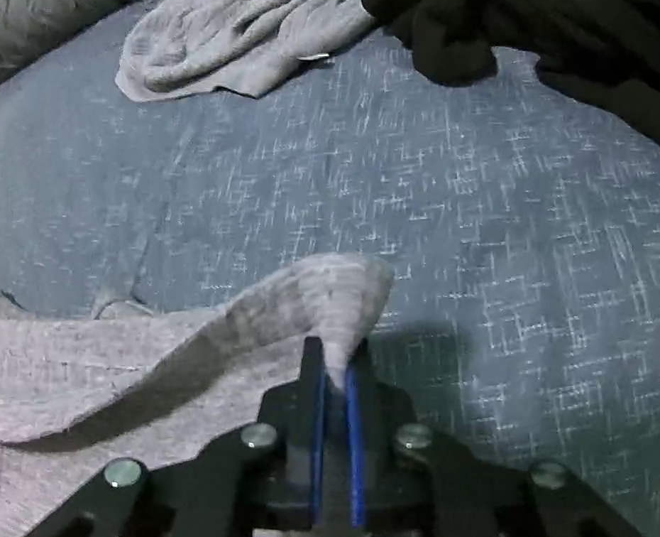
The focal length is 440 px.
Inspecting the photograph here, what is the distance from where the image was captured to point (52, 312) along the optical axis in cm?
25.6

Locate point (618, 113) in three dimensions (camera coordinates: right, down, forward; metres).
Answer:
(0.177, -0.092, 0.212)

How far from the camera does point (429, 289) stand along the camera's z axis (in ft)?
0.64

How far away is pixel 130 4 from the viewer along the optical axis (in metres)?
0.56

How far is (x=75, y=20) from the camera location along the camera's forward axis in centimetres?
55.8

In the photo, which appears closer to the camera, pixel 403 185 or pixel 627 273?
pixel 627 273

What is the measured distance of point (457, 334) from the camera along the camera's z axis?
180 millimetres

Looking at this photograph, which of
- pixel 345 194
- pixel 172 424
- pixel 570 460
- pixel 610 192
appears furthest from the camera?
pixel 345 194

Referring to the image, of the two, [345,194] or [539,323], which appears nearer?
[539,323]

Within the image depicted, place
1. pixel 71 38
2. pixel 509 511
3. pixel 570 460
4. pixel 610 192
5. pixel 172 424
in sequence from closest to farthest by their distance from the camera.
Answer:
pixel 509 511, pixel 570 460, pixel 172 424, pixel 610 192, pixel 71 38

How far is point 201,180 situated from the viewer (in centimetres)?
28.3

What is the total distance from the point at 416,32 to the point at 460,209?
146mm

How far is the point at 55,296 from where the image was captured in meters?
0.26

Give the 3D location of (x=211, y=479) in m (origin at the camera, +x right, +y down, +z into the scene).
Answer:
(-0.021, 0.038, 0.071)

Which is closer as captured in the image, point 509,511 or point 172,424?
point 509,511

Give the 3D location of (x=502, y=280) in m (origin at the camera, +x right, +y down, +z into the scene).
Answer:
(0.077, 0.006, 0.187)

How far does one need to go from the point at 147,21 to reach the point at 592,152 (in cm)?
49.5

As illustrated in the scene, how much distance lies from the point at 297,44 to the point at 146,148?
150 mm

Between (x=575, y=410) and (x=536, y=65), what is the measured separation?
0.23 m

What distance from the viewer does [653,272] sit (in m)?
0.16

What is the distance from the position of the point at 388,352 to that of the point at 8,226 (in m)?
0.37

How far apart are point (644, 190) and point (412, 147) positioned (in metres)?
0.14

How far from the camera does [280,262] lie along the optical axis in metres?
0.23
